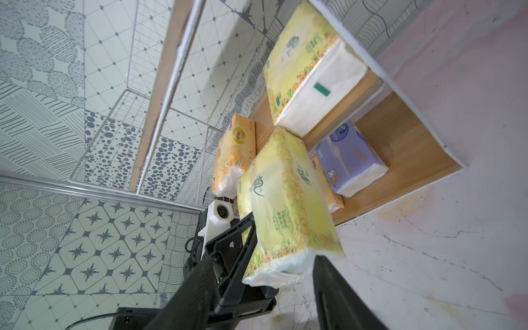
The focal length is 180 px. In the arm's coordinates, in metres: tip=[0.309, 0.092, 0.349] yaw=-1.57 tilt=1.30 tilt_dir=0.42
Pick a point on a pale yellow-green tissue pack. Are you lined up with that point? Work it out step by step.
Pale yellow-green tissue pack: at (294, 223)
Spot straight below the gripper: (468, 289)
Gap right in the image ≈ -0.006 m
Gap up in the image ≈ 0.028 m
Image right, in the arm's axes = (cos(yaw), sin(yaw)) = (cos(-1.57), sin(-1.57)) = (0.001, -1.000)
Image up, in the arm's axes = (-sin(yaw), cos(yaw)) = (1.000, 0.001)
Move = gap right × image right + gap up × image up = -0.006 × (0.001, -1.000) + 0.028 × (1.000, 0.001) = (0.028, 0.006) m
Target = tip + move = (0.309, 0.092) + (0.028, 0.006) = (0.337, 0.098) m
Length of the move = √(0.028² + 0.006²) = 0.029 m
Lined up (within 0.02 m)? 0.029 ≥ 0.02, so no
